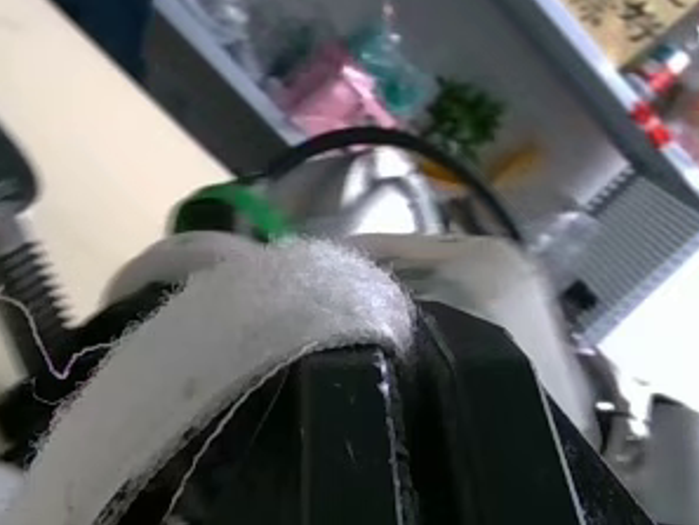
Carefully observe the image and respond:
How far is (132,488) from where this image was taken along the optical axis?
0.071 meters

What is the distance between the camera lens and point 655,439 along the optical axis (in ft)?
1.105

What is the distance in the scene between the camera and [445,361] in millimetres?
75

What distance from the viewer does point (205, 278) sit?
0.076 m

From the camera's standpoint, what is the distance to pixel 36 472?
0.245ft

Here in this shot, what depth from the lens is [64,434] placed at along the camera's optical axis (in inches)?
2.92

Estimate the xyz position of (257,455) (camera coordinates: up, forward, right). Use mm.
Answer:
(-14, 67, -7)

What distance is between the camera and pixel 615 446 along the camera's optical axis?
1.044 ft

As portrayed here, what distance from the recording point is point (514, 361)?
7.5 centimetres

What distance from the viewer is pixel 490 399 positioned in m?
0.071
